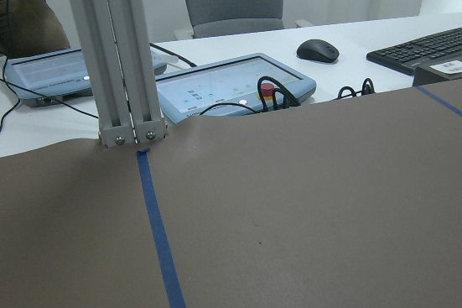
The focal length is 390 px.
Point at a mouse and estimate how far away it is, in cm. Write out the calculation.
Location: (314, 49)
Edges: (299, 47), (338, 53)
Span in the image = √((338 - 299)² + (53 - 47)²) = 39 px
True span ≈ 9.5 cm
Depth = focal length · true span / span in the image = 390 · 9.5 / 39 = 95.0 cm
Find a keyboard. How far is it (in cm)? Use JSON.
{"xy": [403, 57], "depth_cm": 90.7}
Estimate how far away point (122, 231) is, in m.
0.322
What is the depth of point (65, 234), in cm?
31.8
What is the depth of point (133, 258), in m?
0.297
